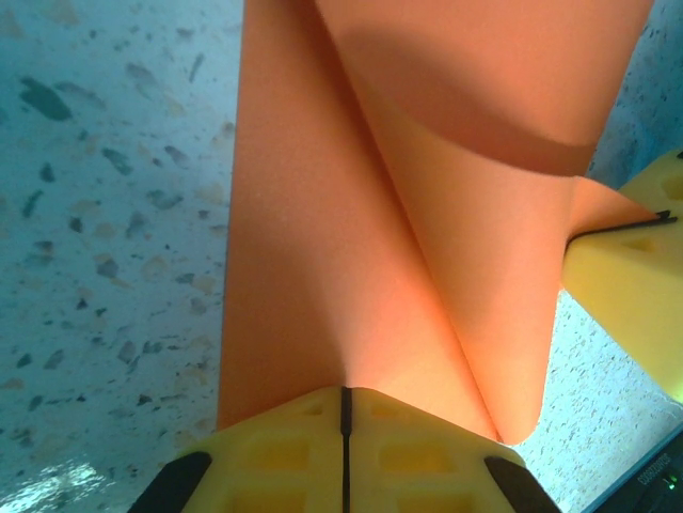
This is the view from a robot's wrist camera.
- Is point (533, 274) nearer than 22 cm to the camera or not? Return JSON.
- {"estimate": true}
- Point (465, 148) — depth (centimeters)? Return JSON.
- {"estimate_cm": 8}
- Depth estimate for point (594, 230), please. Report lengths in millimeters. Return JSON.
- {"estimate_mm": 100}
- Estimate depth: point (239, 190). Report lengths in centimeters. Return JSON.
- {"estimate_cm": 6}
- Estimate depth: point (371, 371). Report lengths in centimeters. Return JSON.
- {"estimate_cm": 9}
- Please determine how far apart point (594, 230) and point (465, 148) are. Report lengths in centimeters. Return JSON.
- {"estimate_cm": 4}
